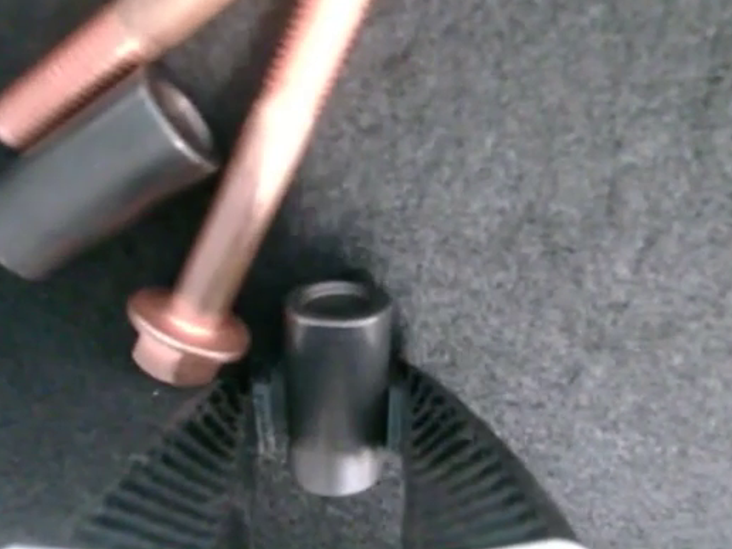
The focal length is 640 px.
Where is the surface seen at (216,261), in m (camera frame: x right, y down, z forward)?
(-0.026, -0.002, 0.112)

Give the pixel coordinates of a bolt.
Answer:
(258, 182)

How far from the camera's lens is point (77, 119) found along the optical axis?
4.14 inches

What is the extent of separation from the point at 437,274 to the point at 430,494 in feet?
0.142

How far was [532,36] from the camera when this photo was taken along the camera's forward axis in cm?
10.5

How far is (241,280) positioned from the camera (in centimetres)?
11.8

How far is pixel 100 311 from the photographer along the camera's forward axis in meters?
0.127

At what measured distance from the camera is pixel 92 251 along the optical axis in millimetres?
122

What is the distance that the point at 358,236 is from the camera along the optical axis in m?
0.119

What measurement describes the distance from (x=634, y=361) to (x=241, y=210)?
0.264 ft

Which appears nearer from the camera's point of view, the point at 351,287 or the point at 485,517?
the point at 485,517

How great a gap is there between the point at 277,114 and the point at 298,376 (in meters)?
0.044

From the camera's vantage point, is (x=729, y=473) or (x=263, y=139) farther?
(x=729, y=473)

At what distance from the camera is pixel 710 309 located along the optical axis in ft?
0.399

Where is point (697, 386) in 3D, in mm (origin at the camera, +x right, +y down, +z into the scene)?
(66, 22, 128)

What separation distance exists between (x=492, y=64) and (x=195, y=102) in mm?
51

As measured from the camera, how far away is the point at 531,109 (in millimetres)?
109

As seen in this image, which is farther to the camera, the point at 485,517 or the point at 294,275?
the point at 294,275
